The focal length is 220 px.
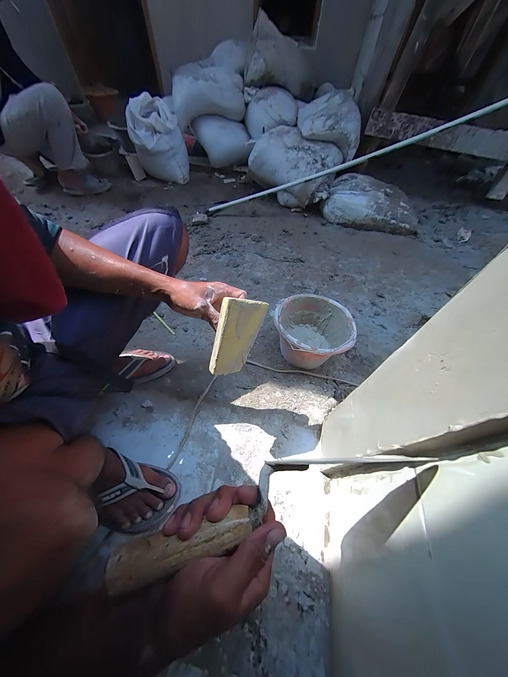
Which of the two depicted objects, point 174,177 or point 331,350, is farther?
point 174,177

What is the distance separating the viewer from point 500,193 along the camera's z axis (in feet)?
3.853

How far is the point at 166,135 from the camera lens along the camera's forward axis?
1.342 metres

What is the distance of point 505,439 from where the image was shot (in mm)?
170

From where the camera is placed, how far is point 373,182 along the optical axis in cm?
119.1

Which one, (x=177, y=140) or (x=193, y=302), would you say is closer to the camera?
(x=193, y=302)

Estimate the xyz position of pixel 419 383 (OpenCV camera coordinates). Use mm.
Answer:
(184, 50, 249)

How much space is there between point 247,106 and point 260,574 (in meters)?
2.087

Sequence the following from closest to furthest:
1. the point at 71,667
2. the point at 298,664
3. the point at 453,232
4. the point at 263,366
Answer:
the point at 71,667
the point at 298,664
the point at 263,366
the point at 453,232

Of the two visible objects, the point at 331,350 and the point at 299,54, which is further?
the point at 299,54

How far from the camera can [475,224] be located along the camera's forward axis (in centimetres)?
124.1

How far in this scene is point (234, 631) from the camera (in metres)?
0.378

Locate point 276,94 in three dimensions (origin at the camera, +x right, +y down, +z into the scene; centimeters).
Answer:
(13.2, -143.9, 132.1)

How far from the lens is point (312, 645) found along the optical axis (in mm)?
376

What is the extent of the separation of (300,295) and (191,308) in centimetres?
46.2

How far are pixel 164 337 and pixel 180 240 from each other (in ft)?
1.363

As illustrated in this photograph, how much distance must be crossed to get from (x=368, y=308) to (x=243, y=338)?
73.0cm

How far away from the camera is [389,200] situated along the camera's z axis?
115.3 cm

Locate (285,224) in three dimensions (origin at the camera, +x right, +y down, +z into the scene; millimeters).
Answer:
(172, -632, 1243)

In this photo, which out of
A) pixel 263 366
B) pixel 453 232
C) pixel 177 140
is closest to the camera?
pixel 263 366

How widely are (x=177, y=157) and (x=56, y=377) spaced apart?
161.7 cm

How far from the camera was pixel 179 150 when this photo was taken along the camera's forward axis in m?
1.433

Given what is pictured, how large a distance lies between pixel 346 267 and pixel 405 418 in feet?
3.121
